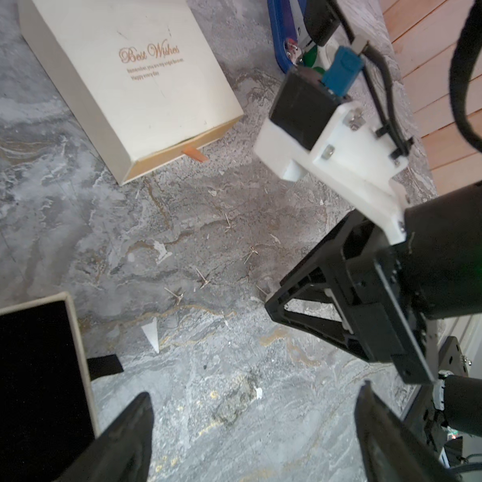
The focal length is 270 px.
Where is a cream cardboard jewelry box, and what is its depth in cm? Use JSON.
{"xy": [126, 57], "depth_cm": 14.6}
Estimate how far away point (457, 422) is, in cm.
33.3
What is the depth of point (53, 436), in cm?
11.5
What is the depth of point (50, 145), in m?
0.15
